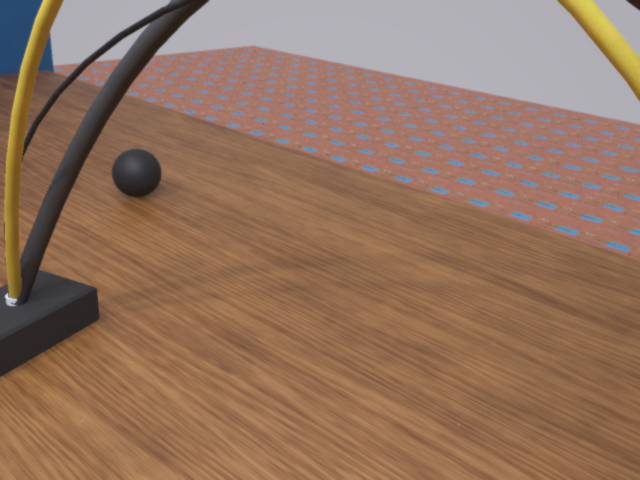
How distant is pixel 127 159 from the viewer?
765 mm

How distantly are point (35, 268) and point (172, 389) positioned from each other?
0.126 metres

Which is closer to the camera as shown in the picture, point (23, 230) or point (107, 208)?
point (23, 230)

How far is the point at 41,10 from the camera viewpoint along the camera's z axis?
1.203 feet

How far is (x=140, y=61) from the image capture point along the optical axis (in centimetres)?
44.0

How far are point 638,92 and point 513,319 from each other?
332 mm

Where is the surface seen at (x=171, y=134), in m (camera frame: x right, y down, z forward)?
(-0.202, -0.144, 1.030)

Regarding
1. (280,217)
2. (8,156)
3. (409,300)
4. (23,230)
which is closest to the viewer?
(8,156)

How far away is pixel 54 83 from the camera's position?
1308 millimetres

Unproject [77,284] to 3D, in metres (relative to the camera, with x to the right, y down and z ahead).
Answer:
(-0.173, 0.032, 0.538)

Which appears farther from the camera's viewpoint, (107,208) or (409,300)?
(107,208)

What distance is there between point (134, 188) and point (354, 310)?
12.05 inches

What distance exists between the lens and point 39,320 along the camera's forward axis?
495mm

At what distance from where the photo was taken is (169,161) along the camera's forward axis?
3.002 feet

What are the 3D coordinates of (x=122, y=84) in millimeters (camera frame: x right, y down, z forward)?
(-118, -93, 451)

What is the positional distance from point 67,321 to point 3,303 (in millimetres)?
43

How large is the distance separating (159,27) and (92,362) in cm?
22.1

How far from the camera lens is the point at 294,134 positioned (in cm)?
397.9

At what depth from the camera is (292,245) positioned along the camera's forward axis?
2.268 ft

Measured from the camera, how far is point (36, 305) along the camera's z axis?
0.507 metres

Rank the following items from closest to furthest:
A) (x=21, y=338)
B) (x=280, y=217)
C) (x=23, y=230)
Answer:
(x=21, y=338), (x=23, y=230), (x=280, y=217)

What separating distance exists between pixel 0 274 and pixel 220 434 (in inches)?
11.13

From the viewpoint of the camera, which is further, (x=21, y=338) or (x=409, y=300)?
(x=409, y=300)
